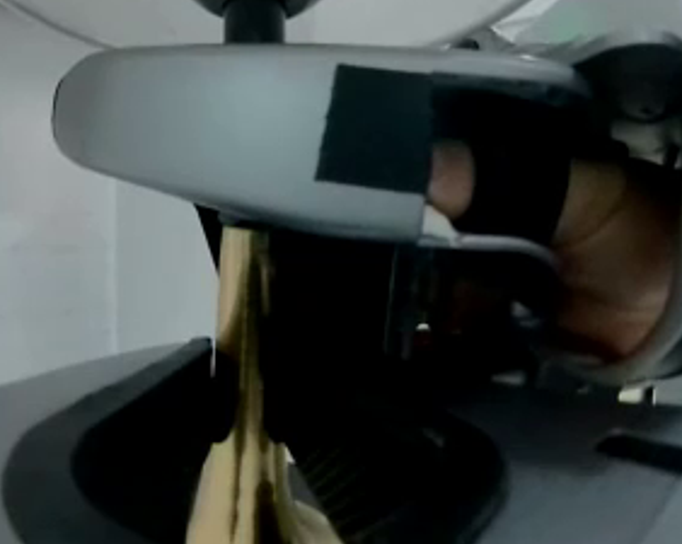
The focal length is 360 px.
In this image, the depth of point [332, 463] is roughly 0.089 m.
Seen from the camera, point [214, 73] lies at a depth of 0.058 m.
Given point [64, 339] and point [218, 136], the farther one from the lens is point [64, 339].
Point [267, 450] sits 0.109 m from the camera.
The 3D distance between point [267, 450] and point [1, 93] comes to 0.373 m.
